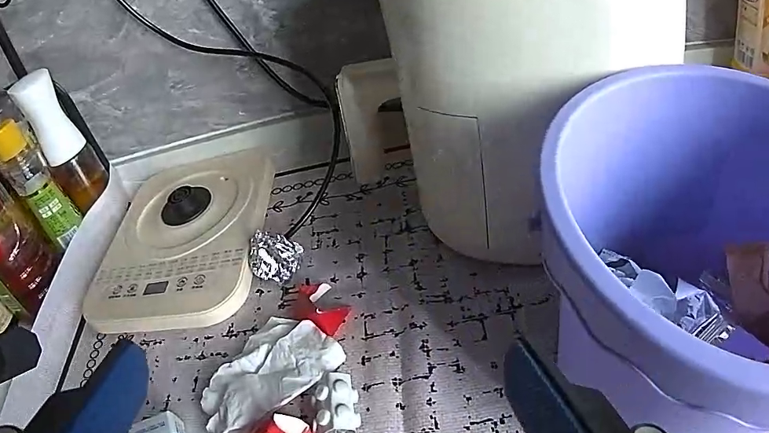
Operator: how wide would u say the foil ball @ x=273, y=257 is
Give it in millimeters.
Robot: 42
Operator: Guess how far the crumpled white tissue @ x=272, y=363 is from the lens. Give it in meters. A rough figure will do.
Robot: 0.33
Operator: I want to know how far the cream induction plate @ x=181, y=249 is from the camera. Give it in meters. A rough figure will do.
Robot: 0.44
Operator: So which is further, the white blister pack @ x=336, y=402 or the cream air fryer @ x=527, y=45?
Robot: white blister pack
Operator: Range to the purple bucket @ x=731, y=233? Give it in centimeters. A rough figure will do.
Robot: 22
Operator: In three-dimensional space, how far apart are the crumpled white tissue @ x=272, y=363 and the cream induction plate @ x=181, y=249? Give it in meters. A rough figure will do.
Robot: 0.16
